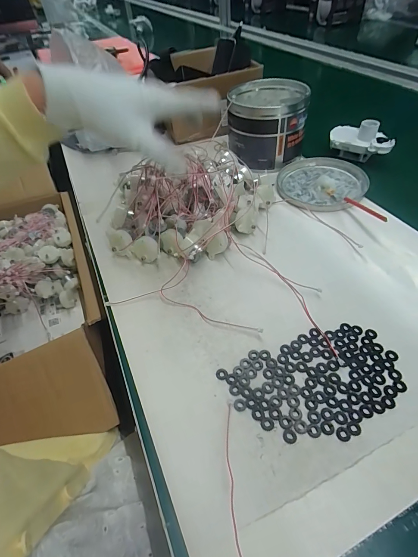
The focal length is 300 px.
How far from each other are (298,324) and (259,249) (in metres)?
0.116

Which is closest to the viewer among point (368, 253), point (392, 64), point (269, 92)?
point (368, 253)

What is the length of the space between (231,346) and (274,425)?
7.9 cm

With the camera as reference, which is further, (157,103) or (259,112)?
(259,112)

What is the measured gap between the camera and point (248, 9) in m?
1.562

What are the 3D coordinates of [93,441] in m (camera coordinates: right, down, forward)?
(-0.139, 0.197, 0.362)

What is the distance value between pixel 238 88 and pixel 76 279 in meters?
0.443

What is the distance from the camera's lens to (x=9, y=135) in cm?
26.0

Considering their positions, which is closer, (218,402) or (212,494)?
(212,494)

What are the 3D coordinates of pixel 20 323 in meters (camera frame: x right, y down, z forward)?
(-0.325, 0.078, 0.515)

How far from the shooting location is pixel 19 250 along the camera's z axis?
53.6cm

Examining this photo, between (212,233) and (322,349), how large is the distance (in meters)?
0.174

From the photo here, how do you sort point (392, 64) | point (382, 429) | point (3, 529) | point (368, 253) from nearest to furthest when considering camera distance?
point (3, 529) → point (382, 429) → point (368, 253) → point (392, 64)

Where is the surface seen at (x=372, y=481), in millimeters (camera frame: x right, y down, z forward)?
(117, 145, 214)

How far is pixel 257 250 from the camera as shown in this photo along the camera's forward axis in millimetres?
377

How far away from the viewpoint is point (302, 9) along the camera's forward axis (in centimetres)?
156.8

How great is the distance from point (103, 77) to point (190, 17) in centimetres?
191.3

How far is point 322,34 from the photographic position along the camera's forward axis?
48.99 inches

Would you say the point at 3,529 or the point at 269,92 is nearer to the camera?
the point at 3,529

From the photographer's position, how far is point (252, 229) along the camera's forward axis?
0.397m

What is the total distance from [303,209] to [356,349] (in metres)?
0.219

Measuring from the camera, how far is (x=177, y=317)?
32.1cm

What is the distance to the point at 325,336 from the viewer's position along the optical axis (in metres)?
0.292
